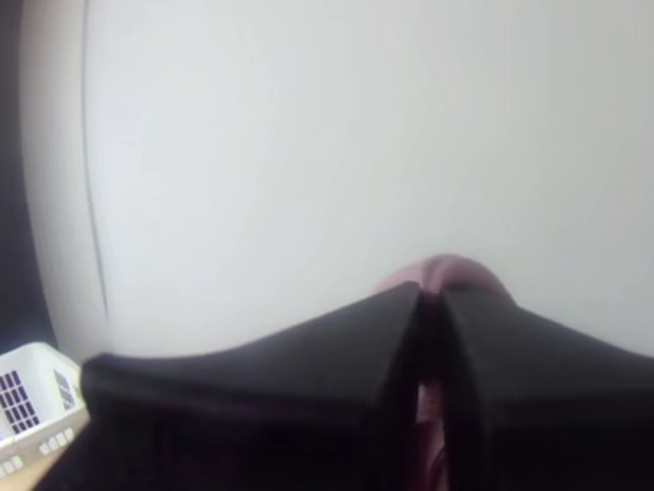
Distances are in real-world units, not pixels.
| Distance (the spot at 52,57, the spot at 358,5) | 1001 millimetres |
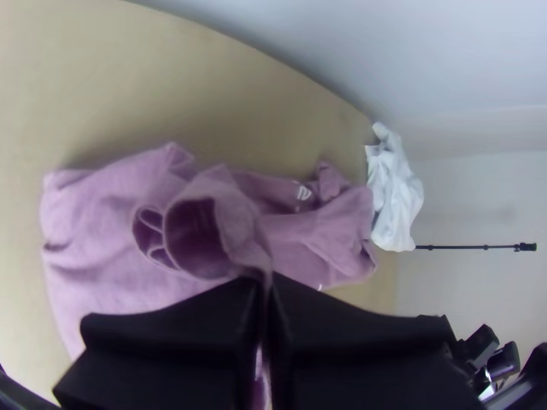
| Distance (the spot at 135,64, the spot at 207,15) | 231 millimetres |
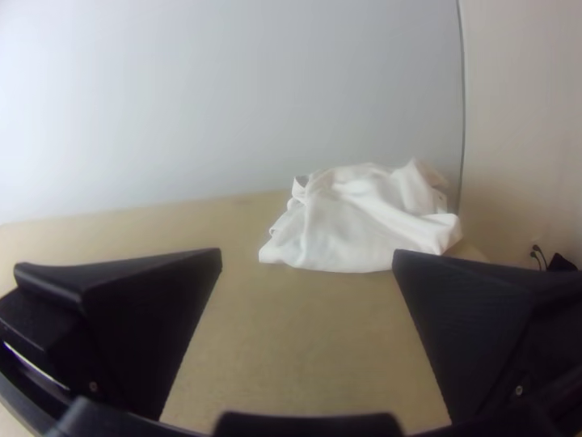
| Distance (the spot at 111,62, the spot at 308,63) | 500 millimetres |
